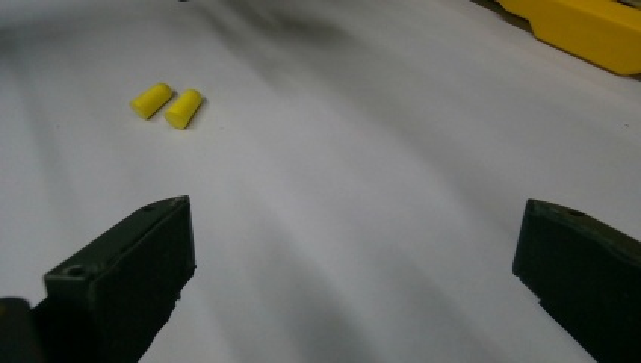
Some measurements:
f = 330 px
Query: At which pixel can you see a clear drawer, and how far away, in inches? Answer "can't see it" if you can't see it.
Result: can't see it
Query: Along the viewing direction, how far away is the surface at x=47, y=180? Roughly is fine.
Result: roughly 7 inches
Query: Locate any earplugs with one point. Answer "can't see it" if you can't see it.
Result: x=183, y=109
